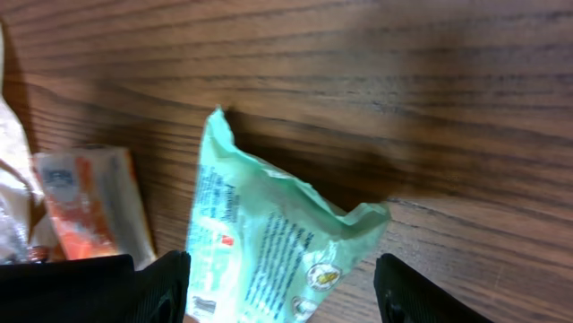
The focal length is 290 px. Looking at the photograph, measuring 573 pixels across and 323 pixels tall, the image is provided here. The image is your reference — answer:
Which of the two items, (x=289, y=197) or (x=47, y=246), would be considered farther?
(x=47, y=246)

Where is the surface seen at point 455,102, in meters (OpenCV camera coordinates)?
(0.057, -0.019, 0.096)

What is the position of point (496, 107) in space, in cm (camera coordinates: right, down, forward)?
(6.8, -1.7, 9.2)

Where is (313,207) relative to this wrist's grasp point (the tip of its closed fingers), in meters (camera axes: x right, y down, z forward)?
(0.010, -0.019, 0.005)

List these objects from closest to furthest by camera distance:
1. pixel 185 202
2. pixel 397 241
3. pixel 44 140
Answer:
pixel 397 241, pixel 185 202, pixel 44 140

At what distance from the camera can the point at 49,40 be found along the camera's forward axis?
0.514 feet

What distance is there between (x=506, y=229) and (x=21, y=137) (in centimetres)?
26.1

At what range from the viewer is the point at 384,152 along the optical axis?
0.361ft

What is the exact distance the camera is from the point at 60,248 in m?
0.211

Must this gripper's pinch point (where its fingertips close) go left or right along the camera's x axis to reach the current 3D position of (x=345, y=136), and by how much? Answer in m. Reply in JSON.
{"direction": "right", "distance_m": 0.024}

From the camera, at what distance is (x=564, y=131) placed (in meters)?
0.088

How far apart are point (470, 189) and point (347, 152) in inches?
1.78

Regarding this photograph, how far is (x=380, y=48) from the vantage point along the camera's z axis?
9.9 centimetres

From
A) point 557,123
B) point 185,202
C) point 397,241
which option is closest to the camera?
point 557,123

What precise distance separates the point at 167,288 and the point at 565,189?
4.95 inches

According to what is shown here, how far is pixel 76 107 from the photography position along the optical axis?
0.545 feet

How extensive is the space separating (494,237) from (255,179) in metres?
0.090

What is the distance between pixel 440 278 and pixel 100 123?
0.187 metres

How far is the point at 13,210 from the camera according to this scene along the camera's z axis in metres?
0.197

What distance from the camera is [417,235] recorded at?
0.116 metres

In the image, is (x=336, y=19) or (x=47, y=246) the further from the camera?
(x=47, y=246)

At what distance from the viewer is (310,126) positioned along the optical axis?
0.117 meters

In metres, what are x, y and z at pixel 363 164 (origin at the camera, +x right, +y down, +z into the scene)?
(0.032, 0.002, 0.114)

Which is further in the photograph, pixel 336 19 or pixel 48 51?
pixel 48 51

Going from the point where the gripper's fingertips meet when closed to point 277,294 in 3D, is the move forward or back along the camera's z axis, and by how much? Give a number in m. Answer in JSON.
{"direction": "forward", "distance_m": 0.022}

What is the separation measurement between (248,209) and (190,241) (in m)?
0.043

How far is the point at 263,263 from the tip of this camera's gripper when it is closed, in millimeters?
23
